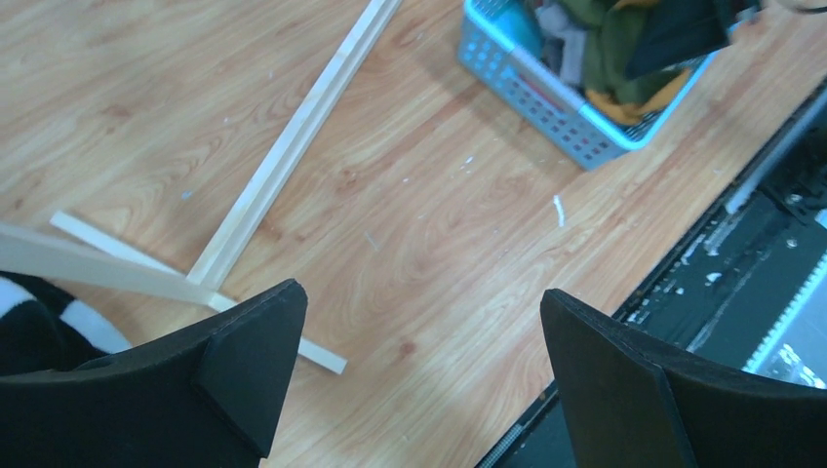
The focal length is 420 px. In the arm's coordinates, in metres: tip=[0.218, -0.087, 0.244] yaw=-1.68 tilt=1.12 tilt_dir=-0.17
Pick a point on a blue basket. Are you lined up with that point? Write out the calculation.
Blue basket: pixel (500, 44)
Spot straight below the gripper: (386, 322)
Gap right in the image ~ 0.089 m
Gap up in the image ~ 0.242 m
Image right, in the arm's axes = (cos(yaw), sin(yaw)) = (cos(-1.68), sin(-1.68)) = (-0.109, -0.994)
Image up, in the arm's axes = (-sin(yaw), cos(yaw)) = (0.994, -0.109)
Move = gap right * image right + gap up * image up = 0.089 * (-0.109, -0.994) + 0.242 * (0.994, -0.109) = (0.231, -0.115) m
Target = tip + move = (0.218, -0.087) + (0.231, -0.115) = (0.449, -0.202) m
Distance to move = sqrt(0.231**2 + (-0.115)**2) = 0.258 m
Lined up (within 0.02 m)? 0.258 >= 0.02, so no
